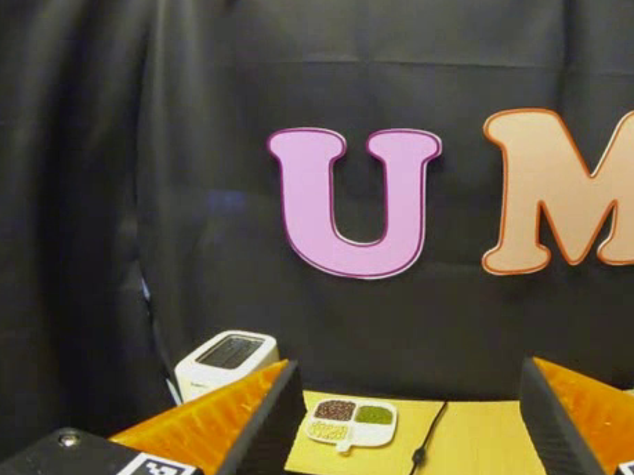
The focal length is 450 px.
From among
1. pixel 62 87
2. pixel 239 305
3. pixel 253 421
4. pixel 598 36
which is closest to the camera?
pixel 253 421

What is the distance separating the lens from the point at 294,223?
78.0 cm

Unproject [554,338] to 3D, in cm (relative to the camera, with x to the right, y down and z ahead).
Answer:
(40.1, 22.0, 67.9)

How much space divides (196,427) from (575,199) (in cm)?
66.4

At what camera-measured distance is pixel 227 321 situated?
90.6cm

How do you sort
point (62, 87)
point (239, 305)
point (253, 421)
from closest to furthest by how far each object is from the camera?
1. point (253, 421)
2. point (62, 87)
3. point (239, 305)

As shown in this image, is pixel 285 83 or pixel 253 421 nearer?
pixel 253 421

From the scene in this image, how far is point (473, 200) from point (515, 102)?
0.190 metres

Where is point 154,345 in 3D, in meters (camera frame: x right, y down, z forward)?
(-0.380, 0.289, 0.944)

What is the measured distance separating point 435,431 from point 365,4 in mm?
830

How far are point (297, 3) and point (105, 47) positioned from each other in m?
0.399

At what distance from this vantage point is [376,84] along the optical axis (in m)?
0.665

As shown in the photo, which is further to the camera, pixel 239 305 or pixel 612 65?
pixel 239 305

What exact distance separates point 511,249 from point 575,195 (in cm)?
14.3

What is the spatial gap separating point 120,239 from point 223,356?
13.66 inches

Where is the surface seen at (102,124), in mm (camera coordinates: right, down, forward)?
(-431, -224, 772)

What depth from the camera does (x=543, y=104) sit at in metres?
0.578

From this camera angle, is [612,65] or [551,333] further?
[551,333]

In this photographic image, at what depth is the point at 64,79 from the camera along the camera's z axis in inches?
26.39

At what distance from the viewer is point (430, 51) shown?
61.9cm

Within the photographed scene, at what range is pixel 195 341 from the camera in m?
0.950

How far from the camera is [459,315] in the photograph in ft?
2.383

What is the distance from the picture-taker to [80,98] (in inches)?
28.07
